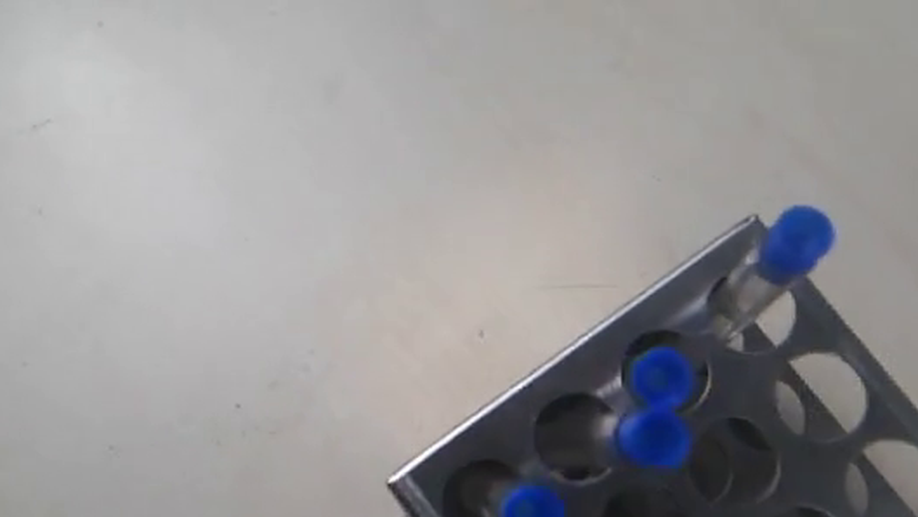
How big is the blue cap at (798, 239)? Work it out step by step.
True size ≈ 1.6 cm
Edge pixels: (763, 274), (824, 214)
Apparent size = √((824 − 763)² + (274 − 214)²) = 86 px
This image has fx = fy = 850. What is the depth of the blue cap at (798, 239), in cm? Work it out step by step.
Depth = focal length × true size ÷ apparent size = 850 × 1.6 ÷ 86 = 15.8 cm
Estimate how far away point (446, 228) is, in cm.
28.4
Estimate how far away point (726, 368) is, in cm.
19.6
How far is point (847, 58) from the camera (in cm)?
29.8
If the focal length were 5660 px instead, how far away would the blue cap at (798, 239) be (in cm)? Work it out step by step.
Depth = focal length × true size ÷ apparent size = 5660 × 1.6 ÷ 86 = 105.3 cm
